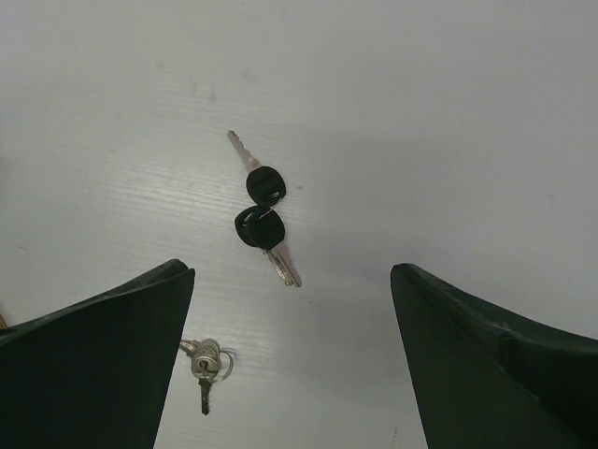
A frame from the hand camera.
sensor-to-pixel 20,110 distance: 27.1 centimetres
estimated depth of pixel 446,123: 27.7 centimetres
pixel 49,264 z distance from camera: 26.8 centimetres
